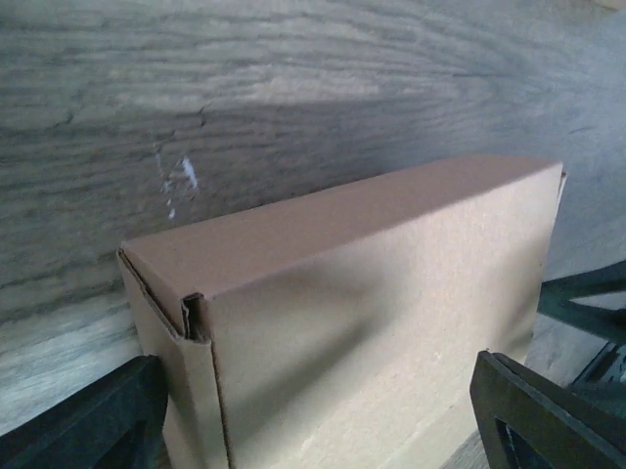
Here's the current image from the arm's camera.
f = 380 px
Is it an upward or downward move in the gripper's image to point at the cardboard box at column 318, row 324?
Up.

